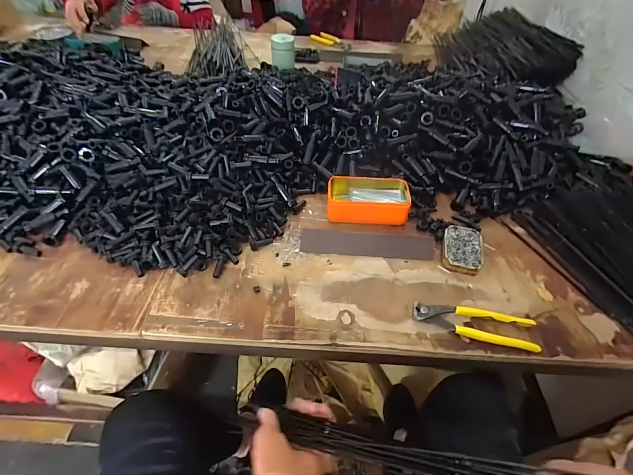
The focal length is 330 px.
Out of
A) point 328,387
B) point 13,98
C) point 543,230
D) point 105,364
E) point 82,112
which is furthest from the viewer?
point 328,387

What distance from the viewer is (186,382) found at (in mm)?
1086

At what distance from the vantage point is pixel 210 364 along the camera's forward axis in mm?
1121

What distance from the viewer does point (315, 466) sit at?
355 millimetres

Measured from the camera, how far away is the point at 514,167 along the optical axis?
2.104 ft

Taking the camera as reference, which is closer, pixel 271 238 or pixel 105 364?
pixel 271 238

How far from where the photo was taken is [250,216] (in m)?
0.569

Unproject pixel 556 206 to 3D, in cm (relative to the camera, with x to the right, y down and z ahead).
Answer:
(42.0, -5.4, 58.3)

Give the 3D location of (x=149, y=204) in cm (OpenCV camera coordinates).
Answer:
(-27.6, -5.5, 55.4)

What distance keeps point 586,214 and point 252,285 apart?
56.3cm

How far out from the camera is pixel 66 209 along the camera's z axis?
1.848 ft

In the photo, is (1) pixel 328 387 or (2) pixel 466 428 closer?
(2) pixel 466 428

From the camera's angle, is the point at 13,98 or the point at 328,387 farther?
the point at 328,387

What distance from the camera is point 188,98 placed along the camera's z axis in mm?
699

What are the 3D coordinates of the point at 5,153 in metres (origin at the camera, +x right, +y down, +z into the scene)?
(-0.583, -0.157, 0.630)

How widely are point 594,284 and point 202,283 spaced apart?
23.48 inches

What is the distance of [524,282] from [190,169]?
0.572 meters

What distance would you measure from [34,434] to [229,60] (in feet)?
3.989

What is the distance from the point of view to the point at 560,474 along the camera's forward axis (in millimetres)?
261

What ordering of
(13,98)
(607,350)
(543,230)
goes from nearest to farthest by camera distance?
1. (607,350)
2. (543,230)
3. (13,98)

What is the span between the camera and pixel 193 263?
1.673 ft

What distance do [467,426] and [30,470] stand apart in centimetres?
118.4

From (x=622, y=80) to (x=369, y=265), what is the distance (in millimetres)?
720
